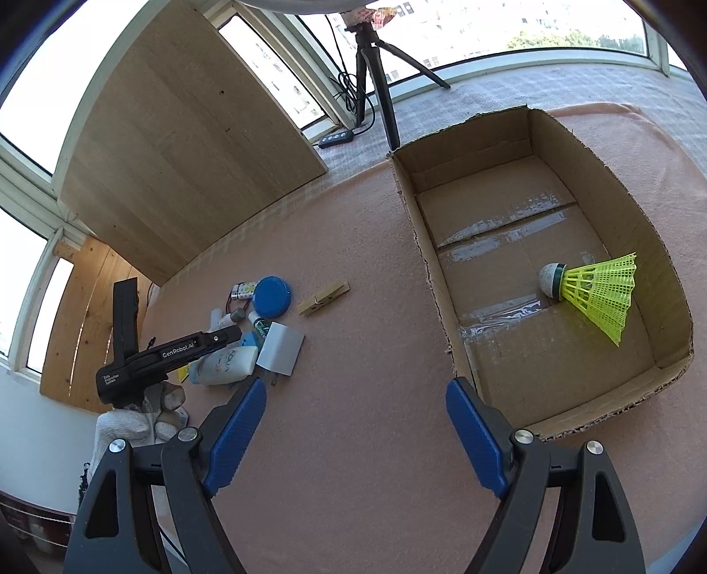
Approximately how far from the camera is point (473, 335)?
19.4 centimetres

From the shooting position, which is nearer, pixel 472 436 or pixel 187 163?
pixel 472 436

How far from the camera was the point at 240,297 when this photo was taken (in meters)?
0.352

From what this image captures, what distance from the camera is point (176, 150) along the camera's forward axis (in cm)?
32.0

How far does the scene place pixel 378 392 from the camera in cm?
22.1

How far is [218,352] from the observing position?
292 mm

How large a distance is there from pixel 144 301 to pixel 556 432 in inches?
34.21

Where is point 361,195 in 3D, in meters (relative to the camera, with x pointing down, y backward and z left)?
(-0.139, -0.321, -0.008)

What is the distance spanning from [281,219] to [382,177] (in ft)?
0.556

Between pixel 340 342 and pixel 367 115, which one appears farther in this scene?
pixel 367 115

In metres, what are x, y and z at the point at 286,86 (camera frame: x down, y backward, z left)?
(-0.404, -0.366, 0.125)

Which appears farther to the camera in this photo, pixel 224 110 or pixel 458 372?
pixel 224 110

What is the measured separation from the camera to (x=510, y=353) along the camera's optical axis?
0.175 meters

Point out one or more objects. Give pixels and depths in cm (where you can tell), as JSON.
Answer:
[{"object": "box", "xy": [422, 247], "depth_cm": 18.2}, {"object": "shuttlecock", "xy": [592, 294]}]

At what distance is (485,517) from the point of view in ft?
0.451

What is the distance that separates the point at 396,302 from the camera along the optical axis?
244mm

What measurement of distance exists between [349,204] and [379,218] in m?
0.056

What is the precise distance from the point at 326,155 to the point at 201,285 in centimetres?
32.6
